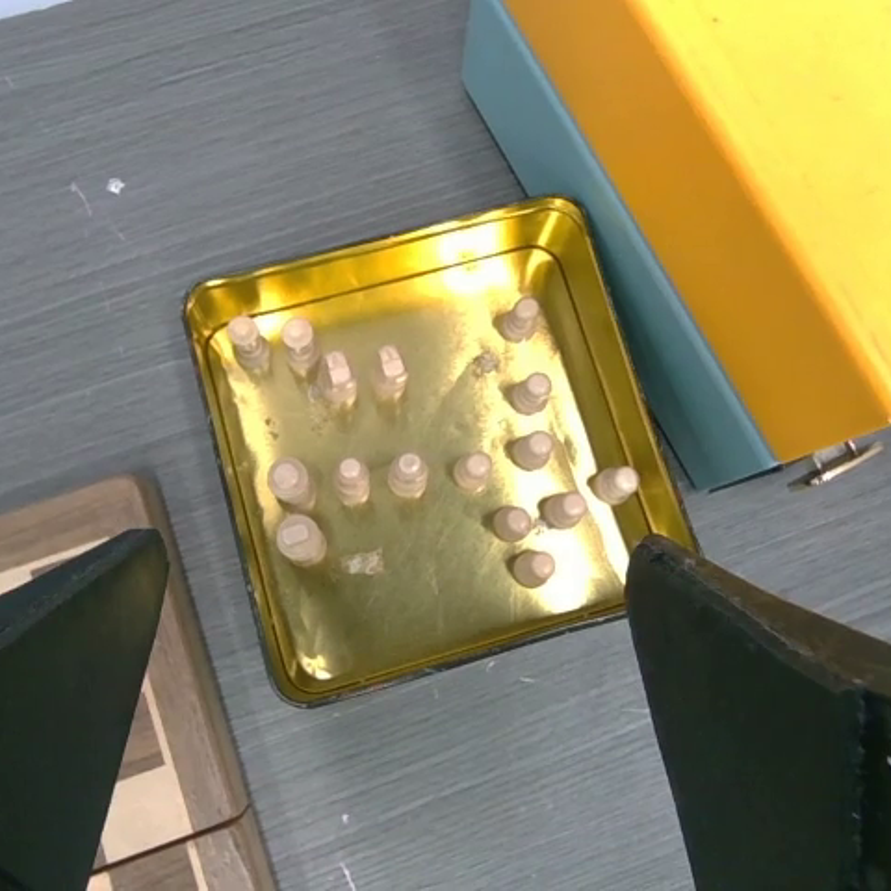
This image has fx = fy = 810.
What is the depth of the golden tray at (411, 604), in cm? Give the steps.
True span ≈ 18.2 cm
Opposite edges: (384, 238), (493, 651)
Span in pixels = sqrt((493 - 384)^2 + (651 - 238)^2) = 427 px
Distance from the camera = focal length * true span / span in pixels = 810 * 18.2 / 427 = 34.5 cm
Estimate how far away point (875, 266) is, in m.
0.224
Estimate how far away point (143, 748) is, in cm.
31.0
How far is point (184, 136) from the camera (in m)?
0.389
